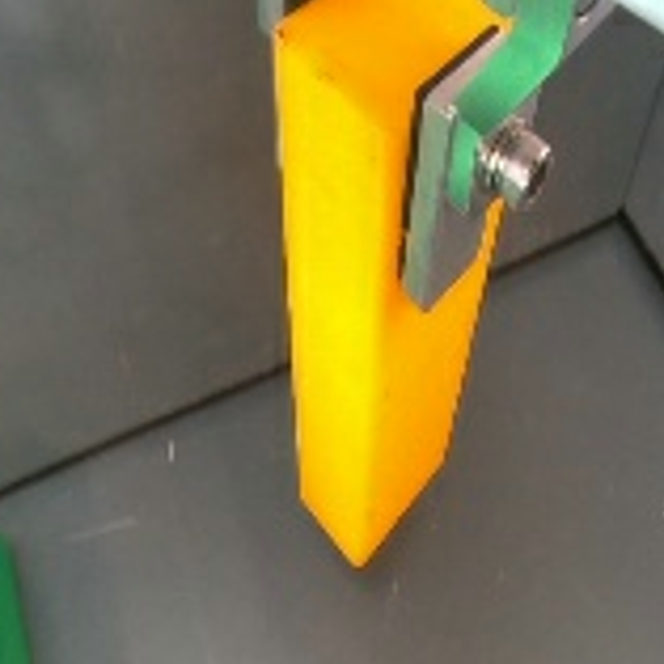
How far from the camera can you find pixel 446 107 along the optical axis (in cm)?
11.9

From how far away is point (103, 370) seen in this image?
0.930ft

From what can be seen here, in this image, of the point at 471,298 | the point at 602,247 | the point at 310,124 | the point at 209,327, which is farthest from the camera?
the point at 602,247

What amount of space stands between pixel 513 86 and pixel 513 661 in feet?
0.64

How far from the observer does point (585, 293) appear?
33.5 cm

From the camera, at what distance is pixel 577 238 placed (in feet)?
1.15

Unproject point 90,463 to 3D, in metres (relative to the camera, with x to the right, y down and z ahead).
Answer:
(-0.107, 0.044, 0.293)

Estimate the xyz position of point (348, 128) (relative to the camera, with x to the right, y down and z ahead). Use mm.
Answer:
(3, -30, 132)

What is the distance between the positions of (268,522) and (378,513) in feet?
0.23

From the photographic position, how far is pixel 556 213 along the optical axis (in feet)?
1.11

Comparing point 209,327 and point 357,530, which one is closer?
point 357,530

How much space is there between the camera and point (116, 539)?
0.28 m

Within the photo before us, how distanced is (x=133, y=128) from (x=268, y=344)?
9.1cm

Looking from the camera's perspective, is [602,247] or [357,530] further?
[602,247]

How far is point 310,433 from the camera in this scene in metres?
0.22

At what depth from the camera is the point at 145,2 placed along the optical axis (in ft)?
0.87

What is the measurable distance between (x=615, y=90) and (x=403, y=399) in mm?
215

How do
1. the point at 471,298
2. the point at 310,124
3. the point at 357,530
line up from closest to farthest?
the point at 310,124
the point at 471,298
the point at 357,530

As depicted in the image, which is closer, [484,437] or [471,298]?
[471,298]

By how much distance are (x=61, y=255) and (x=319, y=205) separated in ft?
0.53

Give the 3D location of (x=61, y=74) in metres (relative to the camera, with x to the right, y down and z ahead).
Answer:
(-0.107, -0.077, 0.262)

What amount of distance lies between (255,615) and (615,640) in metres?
0.14

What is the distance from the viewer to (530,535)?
28.0 cm
